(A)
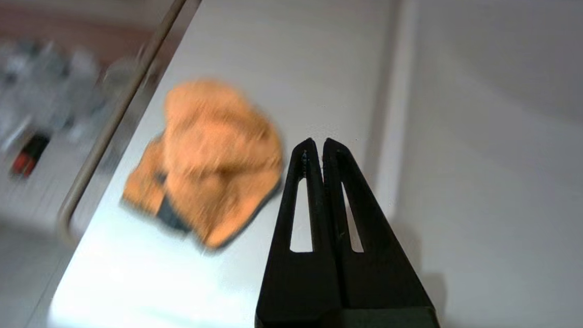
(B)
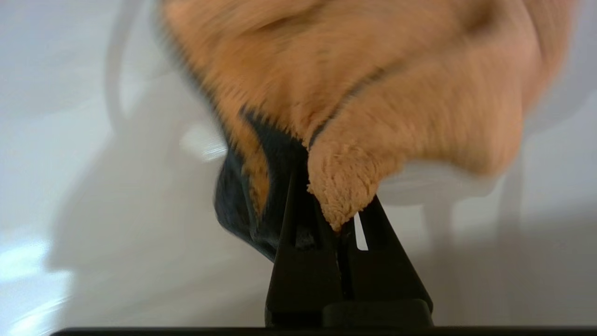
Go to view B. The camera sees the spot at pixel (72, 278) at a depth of 0.163 meters.
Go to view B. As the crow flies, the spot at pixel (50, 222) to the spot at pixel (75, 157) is 0.039 meters.
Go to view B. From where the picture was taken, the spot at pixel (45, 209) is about 0.152 meters away.
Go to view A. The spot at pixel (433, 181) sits 0.315 meters from the camera.
